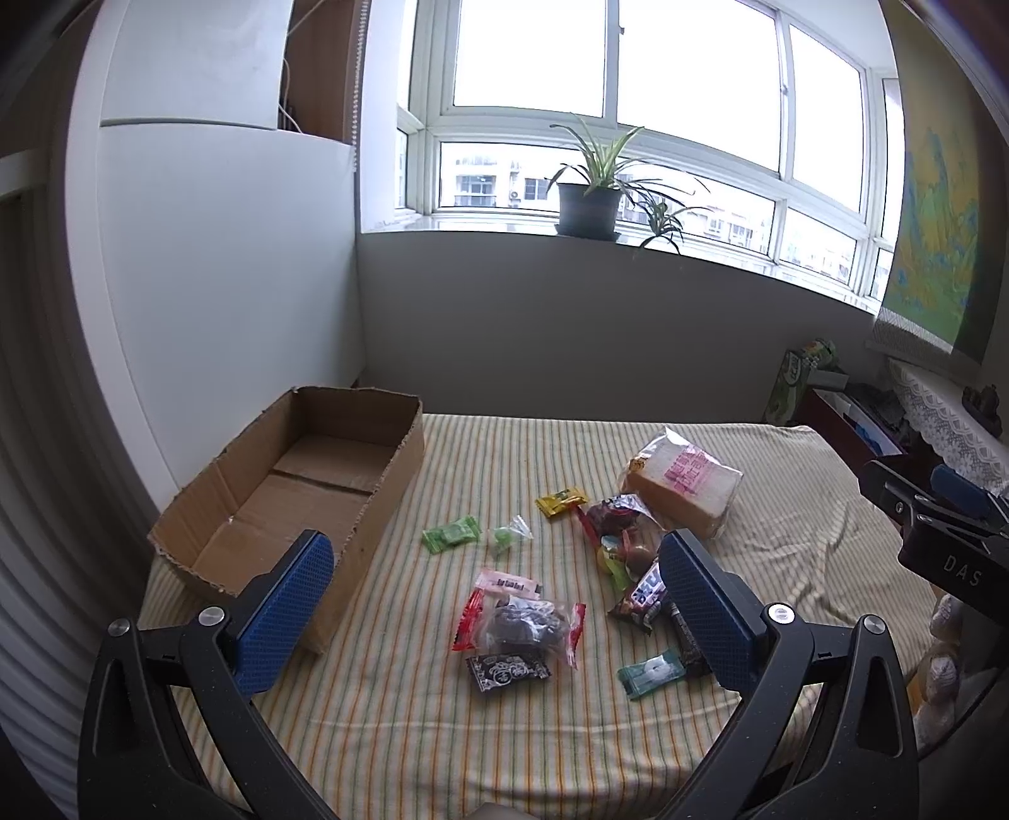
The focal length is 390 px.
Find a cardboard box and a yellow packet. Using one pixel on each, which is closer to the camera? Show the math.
Cardboard box: pixel (327, 459), depth ≈ 38.2 cm
Yellow packet: pixel (552, 505), depth ≈ 34.7 cm
Depths: 34.7 < 38.2
Closer to the camera: yellow packet
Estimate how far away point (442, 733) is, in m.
0.173
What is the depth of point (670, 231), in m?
0.561
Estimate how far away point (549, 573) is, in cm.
28.9
